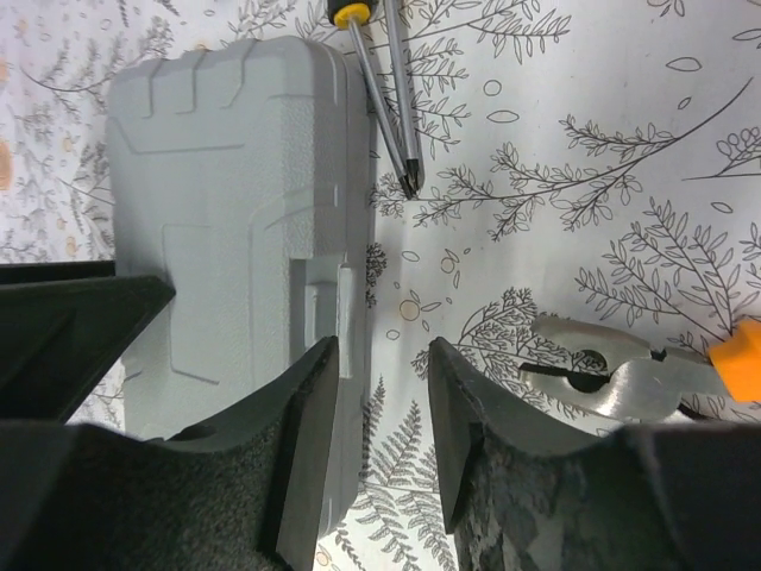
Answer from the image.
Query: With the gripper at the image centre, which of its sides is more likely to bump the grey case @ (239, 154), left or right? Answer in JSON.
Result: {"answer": "left"}
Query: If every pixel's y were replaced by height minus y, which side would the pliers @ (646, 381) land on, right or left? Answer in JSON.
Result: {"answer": "right"}
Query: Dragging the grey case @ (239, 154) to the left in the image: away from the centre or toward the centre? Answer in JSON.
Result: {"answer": "away from the centre"}
